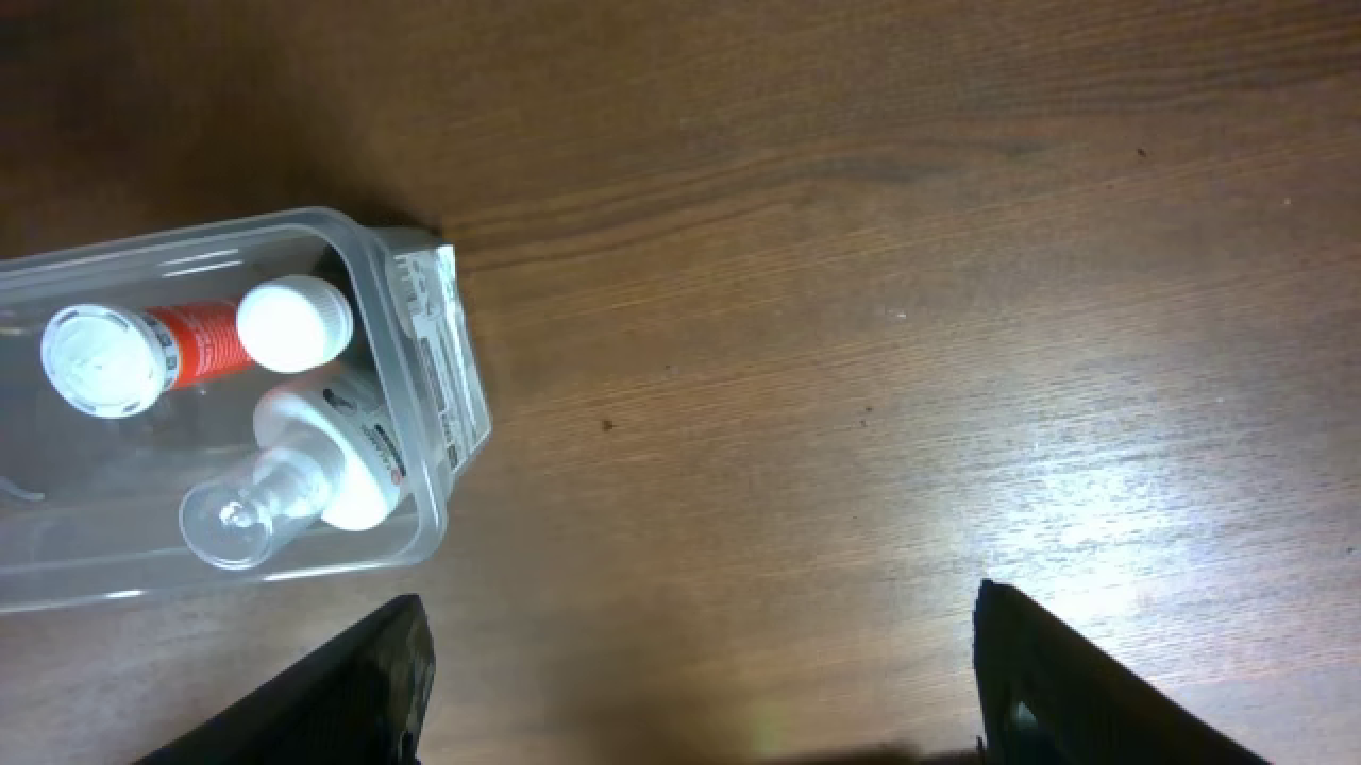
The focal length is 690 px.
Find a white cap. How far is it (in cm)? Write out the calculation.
Location: (294, 317)
Endpoints: (240, 341), (347, 305)
Apparent size = sqrt((347 - 240)^2 + (341 - 305)^2) = 113 px
Physical size: about 3.5 cm
Depth = focal length * physical size / apparent size = 690 * 3.5 / 113 = 21.4 cm
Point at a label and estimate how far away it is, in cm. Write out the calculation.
Location: (196, 326)
Endpoints: (188, 305), (206, 380)
Apparent size = sqrt((206 - 188)^2 + (380 - 305)^2) = 77 px
Physical size: about 2.6 cm
Depth = focal length * physical size / apparent size = 690 * 2.6 / 77 = 23.3 cm
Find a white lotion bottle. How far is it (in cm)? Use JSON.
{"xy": [324, 470], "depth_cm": 23.9}
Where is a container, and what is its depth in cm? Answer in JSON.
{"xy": [101, 474], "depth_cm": 37.5}
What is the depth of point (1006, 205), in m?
0.302
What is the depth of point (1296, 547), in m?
0.332
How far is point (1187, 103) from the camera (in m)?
0.286
